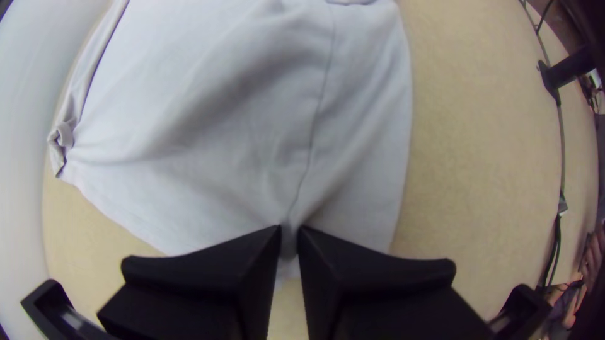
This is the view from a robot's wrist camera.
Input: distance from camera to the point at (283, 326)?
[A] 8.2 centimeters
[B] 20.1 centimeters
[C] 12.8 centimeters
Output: [C] 12.8 centimeters
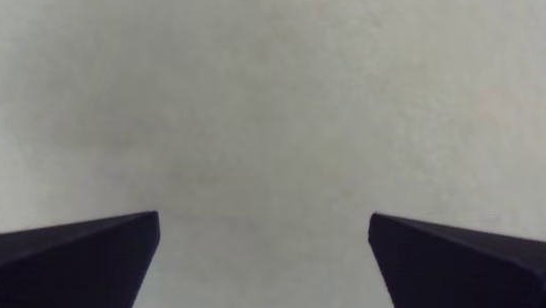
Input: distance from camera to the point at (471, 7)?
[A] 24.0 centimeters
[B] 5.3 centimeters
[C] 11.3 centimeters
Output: [A] 24.0 centimeters
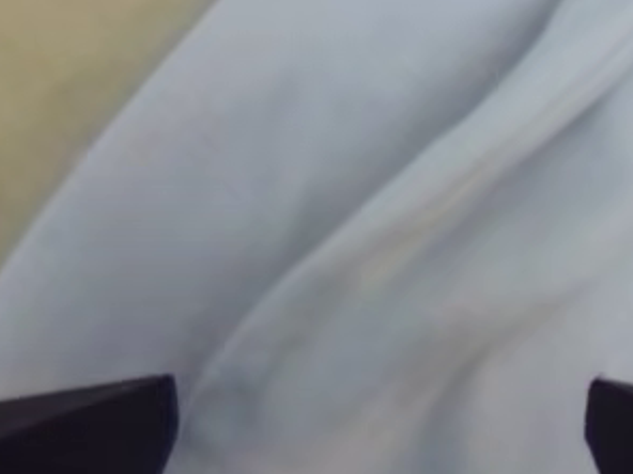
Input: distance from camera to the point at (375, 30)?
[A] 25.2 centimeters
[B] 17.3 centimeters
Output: [B] 17.3 centimeters
